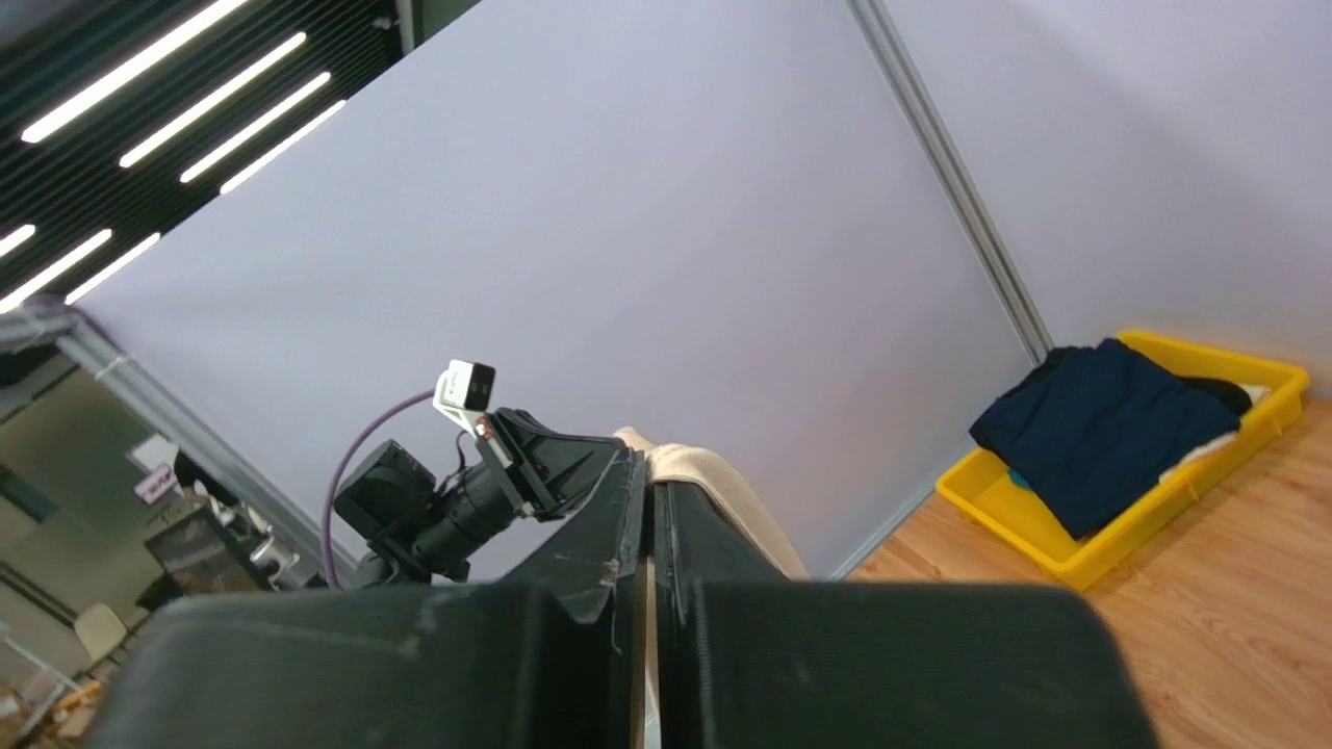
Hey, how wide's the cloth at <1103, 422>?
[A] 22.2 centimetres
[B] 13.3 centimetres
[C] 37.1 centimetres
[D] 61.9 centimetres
[A] 22.2 centimetres
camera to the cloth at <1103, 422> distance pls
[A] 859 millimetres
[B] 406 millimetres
[A] 859 millimetres
